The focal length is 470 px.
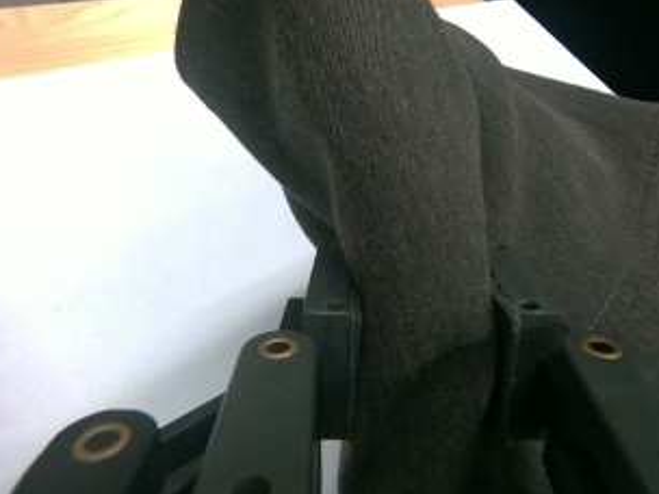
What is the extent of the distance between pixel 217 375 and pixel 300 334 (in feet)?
0.579

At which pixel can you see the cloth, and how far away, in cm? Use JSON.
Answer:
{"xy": [432, 146], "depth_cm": 7.8}

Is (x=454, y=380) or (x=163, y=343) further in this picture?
(x=163, y=343)

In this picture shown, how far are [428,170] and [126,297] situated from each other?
211 millimetres

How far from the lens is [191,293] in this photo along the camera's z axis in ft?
0.843

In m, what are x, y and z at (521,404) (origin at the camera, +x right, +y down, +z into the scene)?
(0.032, 0.026, 0.077)

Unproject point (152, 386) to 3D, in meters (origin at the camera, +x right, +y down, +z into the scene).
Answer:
(-0.082, 0.065, 0.228)

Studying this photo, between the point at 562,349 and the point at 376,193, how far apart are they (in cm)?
3.9

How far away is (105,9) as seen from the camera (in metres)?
0.389

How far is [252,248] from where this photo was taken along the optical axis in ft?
0.920

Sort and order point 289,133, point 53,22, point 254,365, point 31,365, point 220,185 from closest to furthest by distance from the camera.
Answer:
point 254,365 → point 289,133 → point 31,365 → point 220,185 → point 53,22

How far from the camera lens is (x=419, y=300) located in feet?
0.259

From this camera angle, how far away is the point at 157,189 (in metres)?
0.287

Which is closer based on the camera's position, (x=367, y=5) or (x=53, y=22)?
(x=367, y=5)

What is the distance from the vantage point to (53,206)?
266 millimetres

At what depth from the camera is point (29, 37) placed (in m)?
0.352

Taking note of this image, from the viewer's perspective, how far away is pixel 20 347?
0.225m

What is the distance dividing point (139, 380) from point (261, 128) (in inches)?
6.95
